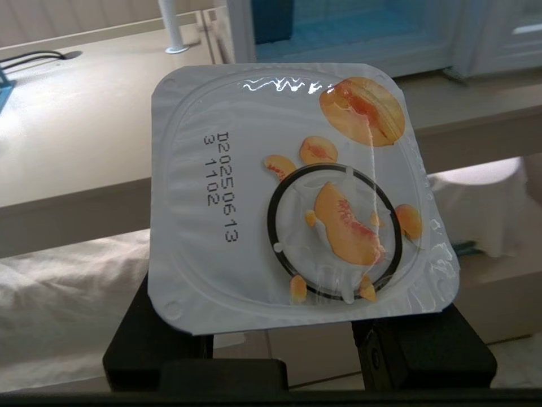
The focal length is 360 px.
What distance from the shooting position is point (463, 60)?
59.9cm

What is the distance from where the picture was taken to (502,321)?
1097 millimetres

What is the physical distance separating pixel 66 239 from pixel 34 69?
584mm

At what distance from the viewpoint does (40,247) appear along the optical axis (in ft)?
1.750

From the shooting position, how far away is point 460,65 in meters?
0.607

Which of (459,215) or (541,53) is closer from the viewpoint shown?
(541,53)

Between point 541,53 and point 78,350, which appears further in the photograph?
point 78,350

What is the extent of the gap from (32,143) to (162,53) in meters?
0.389

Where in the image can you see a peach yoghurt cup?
[297,197]

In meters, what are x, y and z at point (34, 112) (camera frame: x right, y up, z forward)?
(-0.464, 0.178, 0.687)

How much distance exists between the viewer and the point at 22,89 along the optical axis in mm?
785

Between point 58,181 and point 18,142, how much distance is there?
6.87 inches

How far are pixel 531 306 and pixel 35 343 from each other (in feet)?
4.262

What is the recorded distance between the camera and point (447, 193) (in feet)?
2.692

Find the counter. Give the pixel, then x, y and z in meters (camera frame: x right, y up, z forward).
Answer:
[52,164], at (-0.340, 0.060, 0.545)

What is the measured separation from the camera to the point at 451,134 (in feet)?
1.837

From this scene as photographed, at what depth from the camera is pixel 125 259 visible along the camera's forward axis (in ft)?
2.602

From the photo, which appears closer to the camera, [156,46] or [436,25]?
[436,25]

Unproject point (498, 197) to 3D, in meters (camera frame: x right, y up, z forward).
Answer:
(0.490, 0.013, 0.826)
